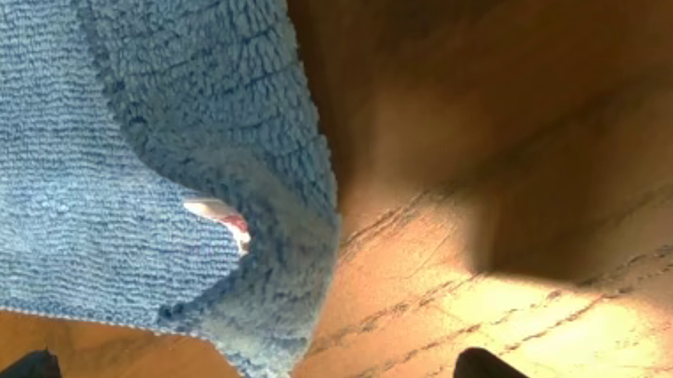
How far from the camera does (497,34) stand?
102mm

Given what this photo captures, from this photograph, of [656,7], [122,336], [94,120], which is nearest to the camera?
[656,7]

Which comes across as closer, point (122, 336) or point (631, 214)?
point (631, 214)

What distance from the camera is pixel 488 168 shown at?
0.110 m

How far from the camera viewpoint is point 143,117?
0.377ft

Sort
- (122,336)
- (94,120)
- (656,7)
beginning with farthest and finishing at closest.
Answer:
1. (122,336)
2. (94,120)
3. (656,7)

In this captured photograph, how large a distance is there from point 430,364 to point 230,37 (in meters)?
0.080

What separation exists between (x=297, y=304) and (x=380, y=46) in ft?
0.164

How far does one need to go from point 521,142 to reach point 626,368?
48 millimetres

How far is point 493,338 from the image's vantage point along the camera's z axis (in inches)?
4.77

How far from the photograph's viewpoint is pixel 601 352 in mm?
116

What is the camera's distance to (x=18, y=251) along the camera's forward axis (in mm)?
140

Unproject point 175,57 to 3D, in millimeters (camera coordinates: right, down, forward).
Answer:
(-32, -26, 110)

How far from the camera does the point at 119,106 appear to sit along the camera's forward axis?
0.382 feet

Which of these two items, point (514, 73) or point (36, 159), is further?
point (36, 159)

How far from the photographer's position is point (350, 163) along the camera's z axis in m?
0.116

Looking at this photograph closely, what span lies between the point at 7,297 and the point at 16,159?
0.145ft

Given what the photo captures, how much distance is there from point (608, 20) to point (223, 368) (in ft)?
0.364

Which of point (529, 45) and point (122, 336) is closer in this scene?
point (529, 45)

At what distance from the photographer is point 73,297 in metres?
0.140

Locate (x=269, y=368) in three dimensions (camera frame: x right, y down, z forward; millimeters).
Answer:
(-14, 36, 116)

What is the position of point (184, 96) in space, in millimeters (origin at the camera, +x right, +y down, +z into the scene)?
(-31, -19, 112)
